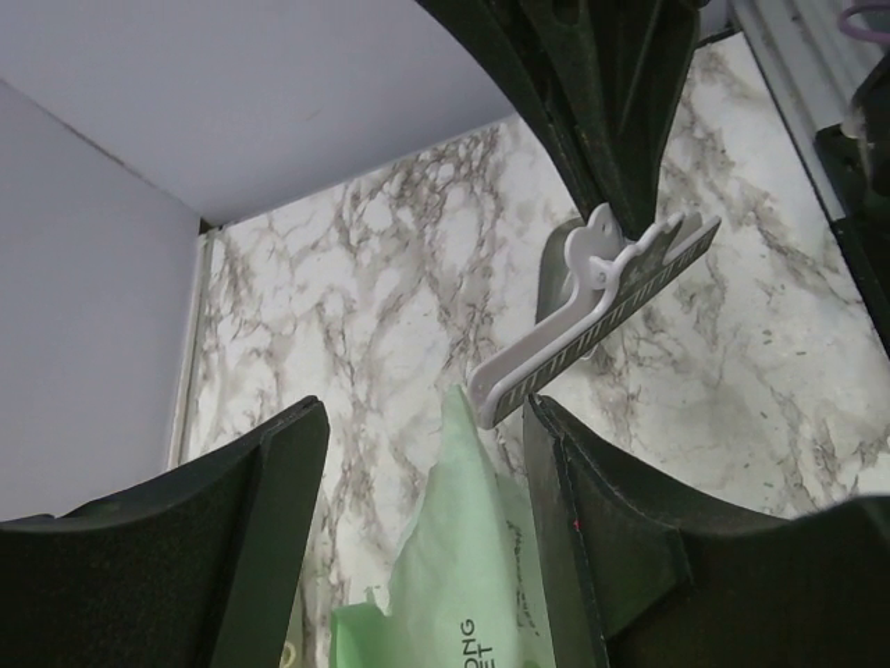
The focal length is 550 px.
* **the soft mint-green plastic bag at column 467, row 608 camera distance:** 27 centimeters
* **the white plastic clip sideways distance from gripper:** right 6 centimeters
* **the soft mint-green plastic bag lateral side vs the fingertips:** right
